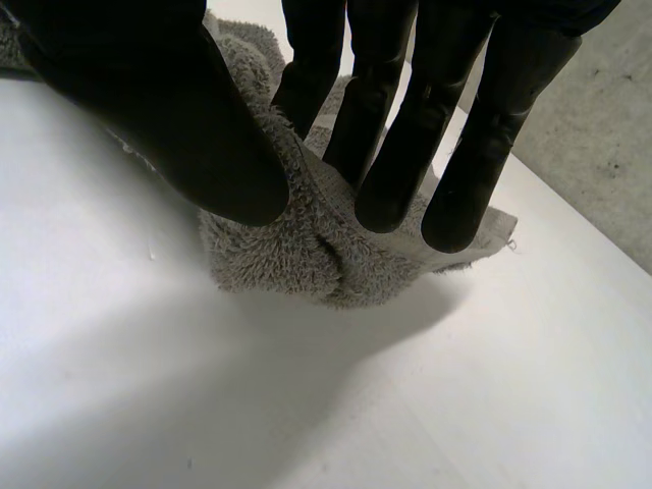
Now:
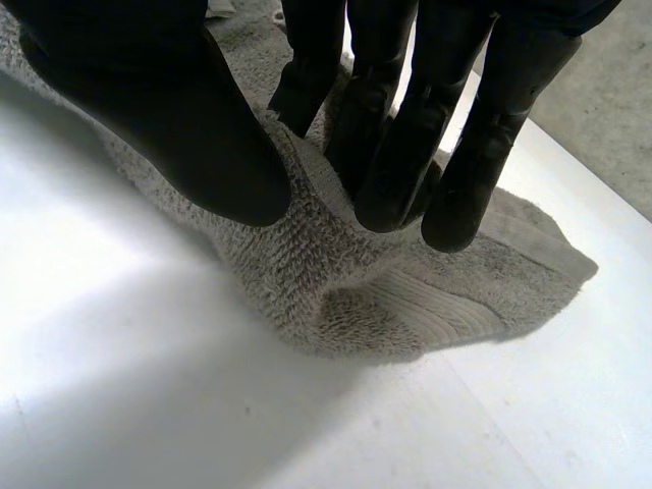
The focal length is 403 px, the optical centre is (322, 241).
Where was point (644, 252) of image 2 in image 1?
[601, 270]
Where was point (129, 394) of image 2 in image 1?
[63, 454]
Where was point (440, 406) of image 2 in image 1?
[391, 445]
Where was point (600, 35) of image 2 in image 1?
hidden
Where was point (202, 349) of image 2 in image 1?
[144, 400]
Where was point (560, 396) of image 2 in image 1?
[513, 425]
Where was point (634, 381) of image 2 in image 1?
[586, 404]
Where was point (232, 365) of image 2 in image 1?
[176, 414]
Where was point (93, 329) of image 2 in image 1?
[27, 385]
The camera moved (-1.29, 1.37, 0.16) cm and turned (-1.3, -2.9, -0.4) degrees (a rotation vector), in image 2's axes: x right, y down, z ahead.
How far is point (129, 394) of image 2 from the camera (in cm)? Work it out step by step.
Match in image 1: (63, 454)
Lens distortion: small
Corrected for the turn = (63, 454) rotated by (1.3, 2.9, 0.4) degrees = (92, 435)
Disparity in y = 435 - 394 = 41 px
Pixels from centre = 435 - 241 = 194 px
Depth = (focal length × move down - pixels from centre × move ahead) / disparity = (403 × 1.37 - 194 × 0.16) / 41 = (552.11 - 31.04) / 41 = 521.07 / 41 = 12.7 cm
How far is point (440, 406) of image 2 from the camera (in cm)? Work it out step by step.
Match in image 1: (391, 445)
Lens distortion: small
Corrected for the turn = (391, 445) rotated by (1.3, 2.9, 0.4) degrees = (410, 436)
Disparity in x = 410 - 440 = -30 px
Pixels from centre = 410 - 322 = 88 px
Depth = (focal length × move right - pixels from centre × move ahead) / disparity = (403 × (-1.29) - 88 × 0.16) / (-30) = (-519.87 - 14.08) / (-30) = -533.95 / (-30) = 17.8 cm
